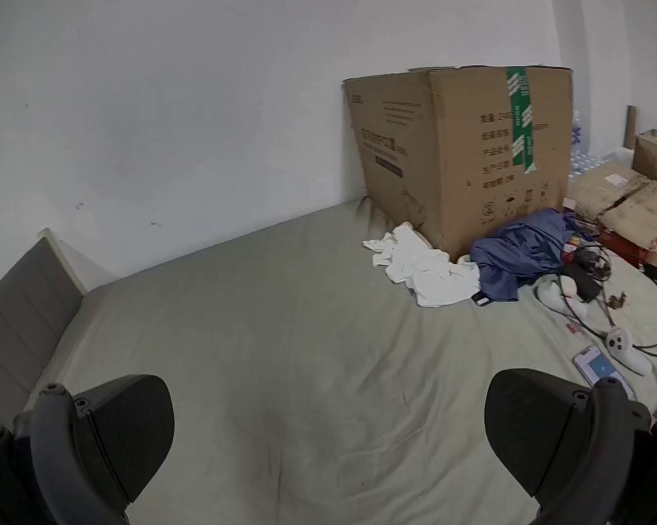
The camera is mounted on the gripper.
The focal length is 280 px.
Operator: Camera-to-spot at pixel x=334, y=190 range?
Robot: 119.9 cm
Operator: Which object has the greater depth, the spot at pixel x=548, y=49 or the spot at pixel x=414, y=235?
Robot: the spot at pixel x=548, y=49
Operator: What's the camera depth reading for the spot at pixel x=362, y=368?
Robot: 54.8 cm
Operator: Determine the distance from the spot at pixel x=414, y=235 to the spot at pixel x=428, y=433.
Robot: 52.1 cm
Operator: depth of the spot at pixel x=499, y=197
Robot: 63.9 cm
